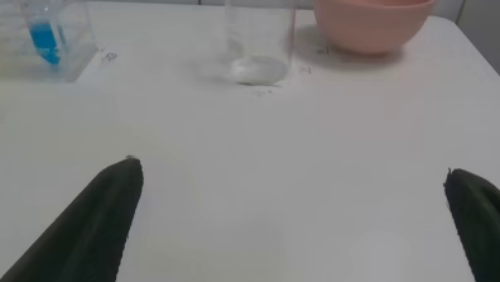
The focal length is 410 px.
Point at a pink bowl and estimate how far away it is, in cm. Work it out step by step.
Pixel: (365, 24)
Opposite edges: (315, 12), (429, 12)
Size in the image = 429 - 315 = 114 px
True size: about 12.6 cm
Depth = focal length * true size / size in the image = 410 * 12.6 / 114 = 45.3 cm
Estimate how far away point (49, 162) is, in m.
0.341
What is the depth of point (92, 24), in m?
0.563
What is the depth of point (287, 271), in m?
0.266
